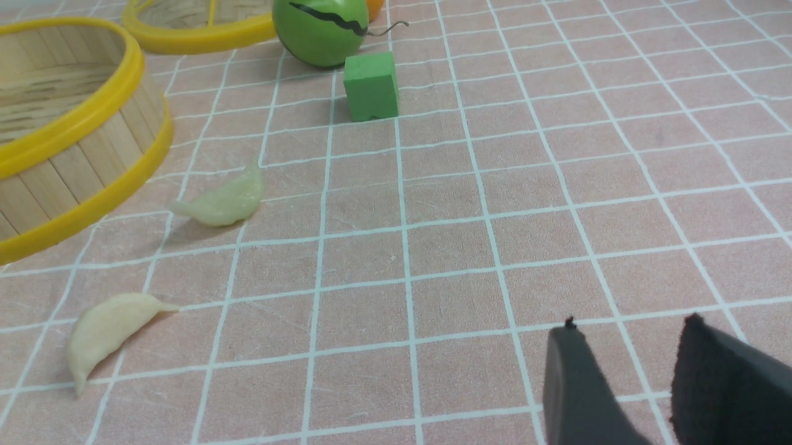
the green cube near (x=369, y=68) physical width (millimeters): 36
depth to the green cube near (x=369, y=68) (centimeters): 39.5
